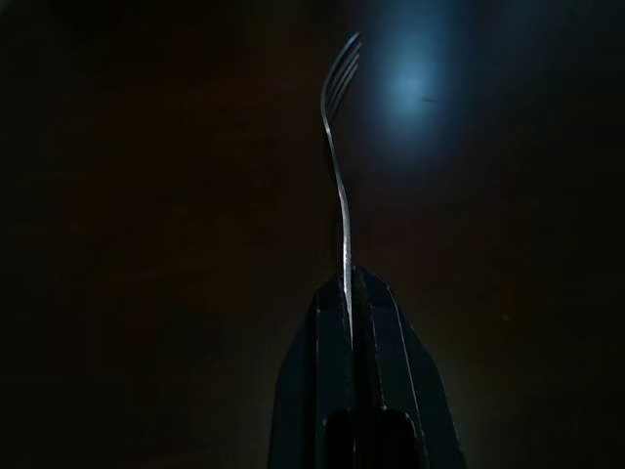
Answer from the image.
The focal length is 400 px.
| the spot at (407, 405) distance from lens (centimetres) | 6.6 |
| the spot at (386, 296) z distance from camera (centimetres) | 8.9 |
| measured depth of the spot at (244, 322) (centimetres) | 15.4 |
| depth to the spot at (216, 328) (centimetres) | 15.4 |
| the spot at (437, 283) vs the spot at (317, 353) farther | spot at (437, 283) |
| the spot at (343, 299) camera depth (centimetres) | 8.9 |
